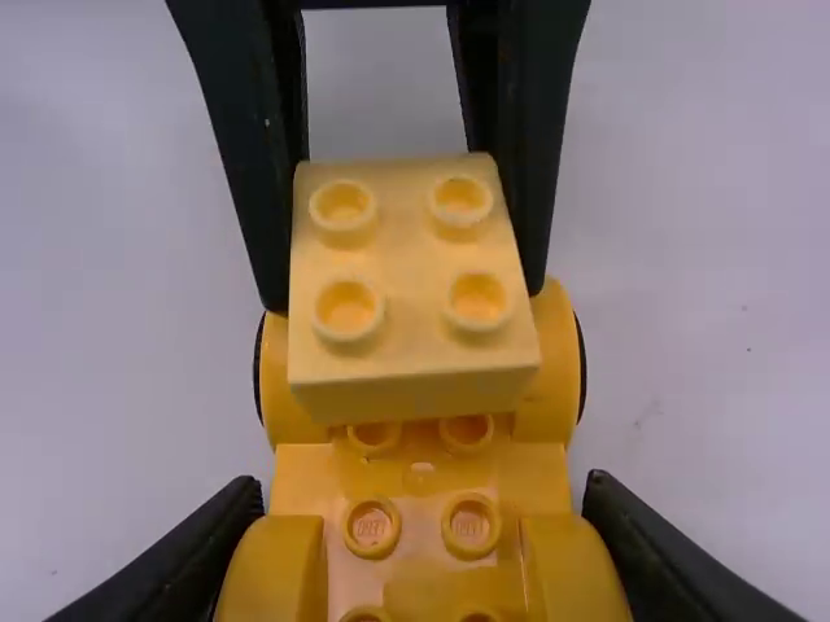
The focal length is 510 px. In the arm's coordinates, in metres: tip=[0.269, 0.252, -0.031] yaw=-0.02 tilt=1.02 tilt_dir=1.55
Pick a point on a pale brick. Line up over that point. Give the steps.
Pale brick: pixel (413, 280)
Spot straight below the gripper: (420, 503)
Offset right in the picture ≈ -0.001 m
Offset up in the picture ≈ 0.021 m
Picture right, in the arm's axes = (cos(yaw), sin(yaw)) = (cos(-0.02), sin(-0.02)) = (1.000, -0.020)
Picture up, in the arm's axes = (-sin(yaw), cos(yaw)) = (0.020, 1.000)
Move = offset right · picture right + offset up · picture up = -0.001 · (1.000, -0.020) + 0.021 · (0.020, 1.000) = (-0.001, 0.021) m
Target = tip + move = (0.269, 0.252) + (-0.001, 0.021) = (0.268, 0.273) m
Distance to move = √((-0.001)² + 0.021²) = 0.021 m
Lined up before the move (within 0.02 m)? 0.021 ≥ 0.02, so no
